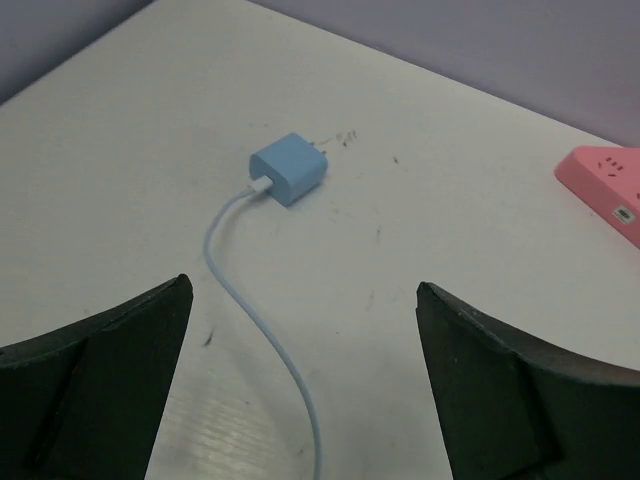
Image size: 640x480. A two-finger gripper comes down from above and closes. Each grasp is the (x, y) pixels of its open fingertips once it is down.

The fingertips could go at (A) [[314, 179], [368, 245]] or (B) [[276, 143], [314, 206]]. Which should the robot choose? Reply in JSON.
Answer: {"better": "B", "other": "finger_hits_object"}

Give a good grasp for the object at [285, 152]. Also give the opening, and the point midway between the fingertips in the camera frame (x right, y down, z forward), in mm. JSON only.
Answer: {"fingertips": [[247, 145], [340, 199]], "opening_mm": 86, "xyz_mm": [-20, -55, 306]}

